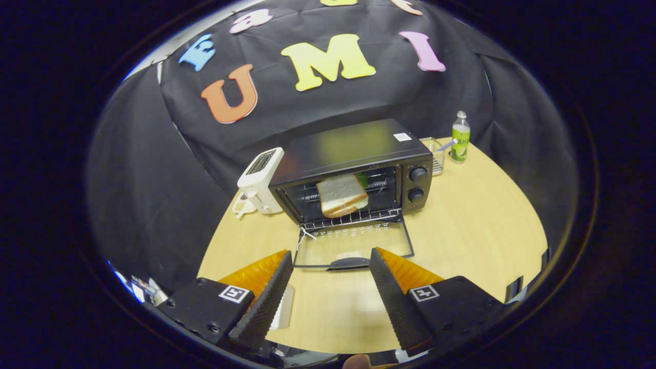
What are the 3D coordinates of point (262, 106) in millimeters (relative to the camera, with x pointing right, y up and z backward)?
(-311, 408, -592)

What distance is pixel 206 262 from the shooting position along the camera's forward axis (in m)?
0.385

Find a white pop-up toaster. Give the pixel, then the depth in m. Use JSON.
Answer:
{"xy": [260, 180], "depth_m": 0.420}

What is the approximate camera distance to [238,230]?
0.491 metres

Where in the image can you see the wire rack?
[353,218]

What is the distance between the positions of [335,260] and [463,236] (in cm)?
31.3

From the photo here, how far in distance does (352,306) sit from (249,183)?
43.3cm

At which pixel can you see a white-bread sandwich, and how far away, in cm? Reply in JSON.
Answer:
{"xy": [342, 195], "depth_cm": 36.2}

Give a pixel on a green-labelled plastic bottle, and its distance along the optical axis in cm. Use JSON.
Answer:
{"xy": [460, 137], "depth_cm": 37.8}

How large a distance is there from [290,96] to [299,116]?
0.114 metres

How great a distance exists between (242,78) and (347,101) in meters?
0.508

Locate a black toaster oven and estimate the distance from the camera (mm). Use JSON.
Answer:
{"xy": [353, 154], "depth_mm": 318}

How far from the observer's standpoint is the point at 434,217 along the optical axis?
0.353 metres

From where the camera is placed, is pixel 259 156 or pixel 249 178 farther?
pixel 259 156

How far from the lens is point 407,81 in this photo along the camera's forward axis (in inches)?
20.37

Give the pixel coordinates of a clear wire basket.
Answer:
(436, 154)

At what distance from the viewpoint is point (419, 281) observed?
3.16 inches

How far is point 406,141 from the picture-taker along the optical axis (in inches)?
12.16

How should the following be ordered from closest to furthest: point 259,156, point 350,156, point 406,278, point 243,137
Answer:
point 406,278, point 350,156, point 259,156, point 243,137

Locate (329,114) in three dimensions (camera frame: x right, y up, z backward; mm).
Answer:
(-15, 353, -636)

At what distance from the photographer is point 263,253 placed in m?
0.396

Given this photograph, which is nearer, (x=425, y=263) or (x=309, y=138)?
(x=425, y=263)

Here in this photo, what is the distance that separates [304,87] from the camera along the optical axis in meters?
0.560
